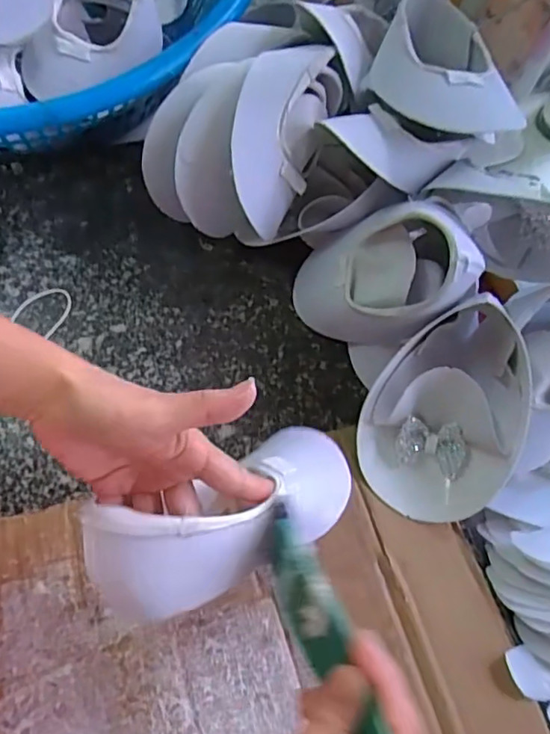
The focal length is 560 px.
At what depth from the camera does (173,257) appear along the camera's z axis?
1.653 ft

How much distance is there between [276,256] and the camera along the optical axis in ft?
1.66

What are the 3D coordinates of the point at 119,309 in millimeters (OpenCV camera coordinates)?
(-131, -48, 473)

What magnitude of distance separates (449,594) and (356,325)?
205mm

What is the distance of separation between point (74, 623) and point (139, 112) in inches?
17.94

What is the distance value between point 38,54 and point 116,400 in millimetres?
395

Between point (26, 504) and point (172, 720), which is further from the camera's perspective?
point (26, 504)

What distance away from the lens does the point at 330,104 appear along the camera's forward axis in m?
0.47

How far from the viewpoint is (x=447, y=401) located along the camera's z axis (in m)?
0.40

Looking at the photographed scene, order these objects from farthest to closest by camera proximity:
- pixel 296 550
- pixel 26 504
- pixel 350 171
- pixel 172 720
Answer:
1. pixel 350 171
2. pixel 26 504
3. pixel 172 720
4. pixel 296 550

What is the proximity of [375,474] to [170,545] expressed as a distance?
18.0cm

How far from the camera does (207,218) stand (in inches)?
18.61

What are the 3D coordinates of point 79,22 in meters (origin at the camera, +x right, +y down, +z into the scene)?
(-0.195, -0.343, 0.560)

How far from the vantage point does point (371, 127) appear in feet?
1.48

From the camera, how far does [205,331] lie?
0.47 m

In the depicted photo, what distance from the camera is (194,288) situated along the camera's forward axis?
49.1cm

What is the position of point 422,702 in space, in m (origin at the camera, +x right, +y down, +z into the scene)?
(0.094, 0.214, 0.359)

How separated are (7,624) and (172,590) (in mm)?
145

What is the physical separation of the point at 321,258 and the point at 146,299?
154mm

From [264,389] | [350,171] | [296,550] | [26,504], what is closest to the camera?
[296,550]

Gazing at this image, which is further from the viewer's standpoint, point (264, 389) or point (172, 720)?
point (264, 389)

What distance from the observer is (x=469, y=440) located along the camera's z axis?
0.41 metres

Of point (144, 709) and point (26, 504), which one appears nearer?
point (144, 709)
